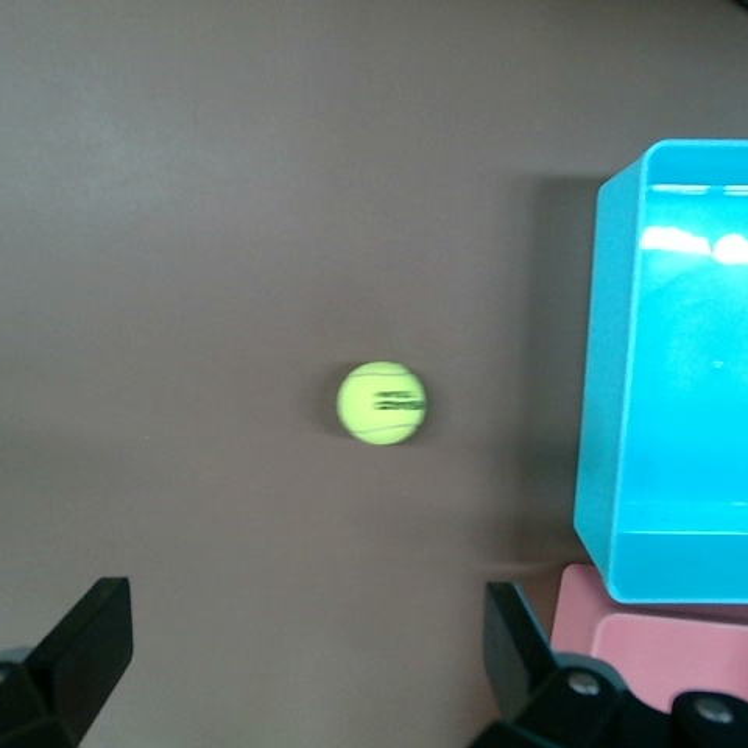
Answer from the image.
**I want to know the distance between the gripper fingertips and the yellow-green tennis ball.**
30.3 centimeters.

